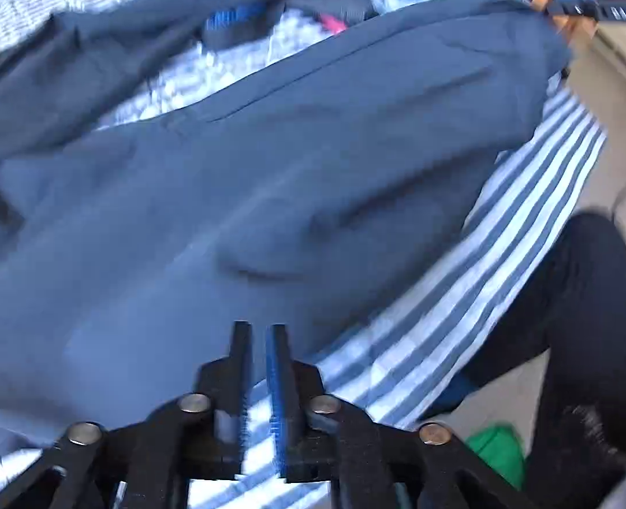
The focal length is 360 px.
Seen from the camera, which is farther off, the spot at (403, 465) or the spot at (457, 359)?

The spot at (457, 359)

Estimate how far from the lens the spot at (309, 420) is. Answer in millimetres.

78 mm

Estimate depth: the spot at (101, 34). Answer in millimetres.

287 mm

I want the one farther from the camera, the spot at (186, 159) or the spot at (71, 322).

The spot at (186, 159)

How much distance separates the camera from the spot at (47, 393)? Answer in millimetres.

178 mm

